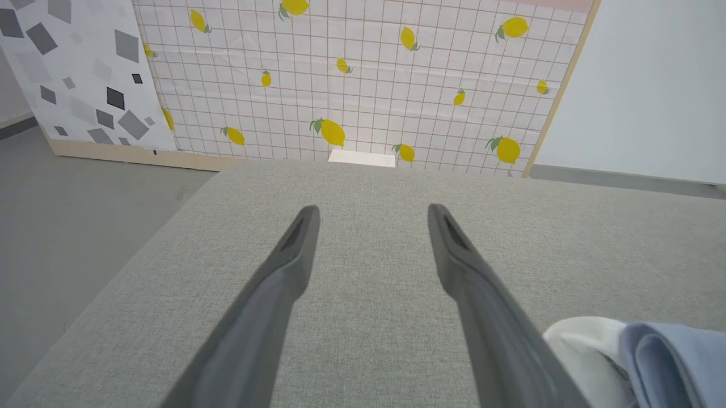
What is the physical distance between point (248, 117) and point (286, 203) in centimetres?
66.3

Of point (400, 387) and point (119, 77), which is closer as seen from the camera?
point (400, 387)

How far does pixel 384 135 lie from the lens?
2.918ft

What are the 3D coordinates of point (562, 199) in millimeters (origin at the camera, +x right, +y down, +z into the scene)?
(278, 7, 379)

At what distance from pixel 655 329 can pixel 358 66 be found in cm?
79.0

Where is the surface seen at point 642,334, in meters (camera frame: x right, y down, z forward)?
(0.159, 0.080, 0.148)

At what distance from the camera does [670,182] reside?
1.091 metres

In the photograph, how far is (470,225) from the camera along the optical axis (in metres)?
0.315

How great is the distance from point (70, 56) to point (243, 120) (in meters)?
0.550

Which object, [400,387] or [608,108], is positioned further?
[608,108]

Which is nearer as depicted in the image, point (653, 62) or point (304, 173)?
point (304, 173)

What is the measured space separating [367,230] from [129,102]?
3.311ft

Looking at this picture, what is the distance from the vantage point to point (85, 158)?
102.1 cm

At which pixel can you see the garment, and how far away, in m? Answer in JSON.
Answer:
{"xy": [663, 362], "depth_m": 0.142}

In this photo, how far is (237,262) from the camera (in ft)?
0.853

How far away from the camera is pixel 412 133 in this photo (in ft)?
2.883

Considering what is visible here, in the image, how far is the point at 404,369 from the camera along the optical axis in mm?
188

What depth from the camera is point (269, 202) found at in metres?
0.340
